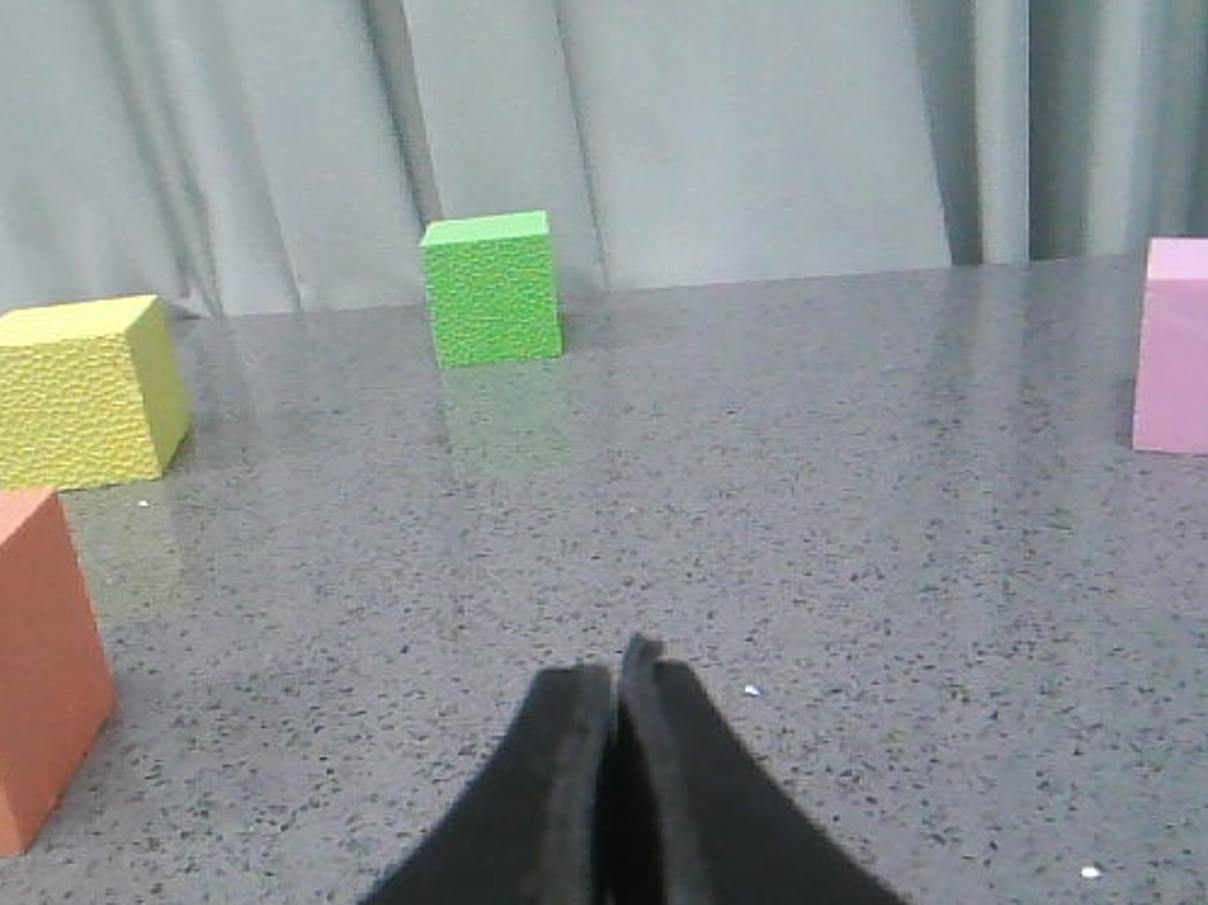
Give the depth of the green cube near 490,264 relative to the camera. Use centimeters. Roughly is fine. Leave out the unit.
55

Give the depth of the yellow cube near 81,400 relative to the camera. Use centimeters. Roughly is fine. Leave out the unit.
45

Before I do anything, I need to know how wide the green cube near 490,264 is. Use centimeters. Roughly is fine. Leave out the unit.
6

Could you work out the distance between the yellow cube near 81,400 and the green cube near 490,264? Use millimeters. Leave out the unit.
190

